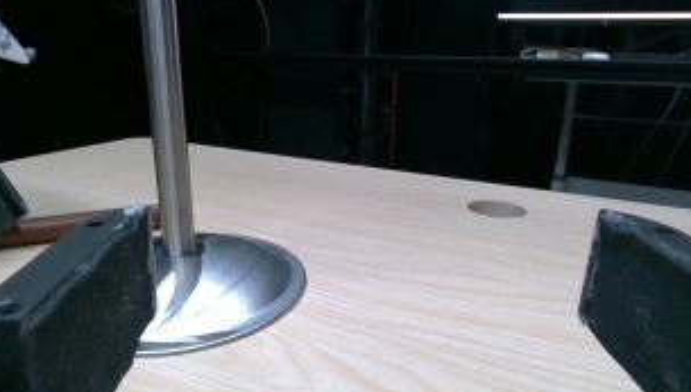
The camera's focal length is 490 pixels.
Can you tell if the spot at pixel (306, 1) is more than 0.8 meters away from the camera?
Answer:
Yes.
What is the depth value of the spot at pixel (293, 5), in m?
Answer:
1.207
how far away is the spot at pixel (456, 200) from the camera in this shot
[m]
Answer:
0.458
For this image, is the spot at pixel (161, 141) less than 0.4 meters away from the camera?
Answer:
Yes.
